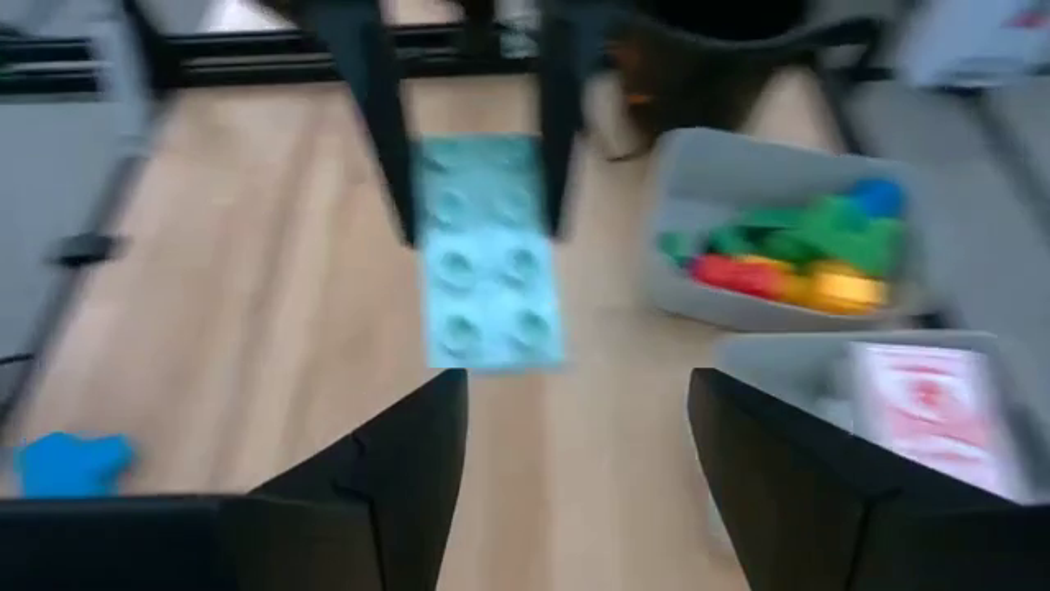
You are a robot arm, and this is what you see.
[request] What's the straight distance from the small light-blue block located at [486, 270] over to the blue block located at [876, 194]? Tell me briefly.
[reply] Estimated: 40.3 cm.
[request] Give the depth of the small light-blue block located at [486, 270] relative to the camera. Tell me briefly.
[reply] The camera is 13.1 cm from the small light-blue block located at [486, 270].
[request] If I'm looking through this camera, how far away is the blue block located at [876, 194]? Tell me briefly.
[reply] The depth is 40.9 cm.
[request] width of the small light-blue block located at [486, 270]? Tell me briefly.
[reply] Just about 3.2 cm.
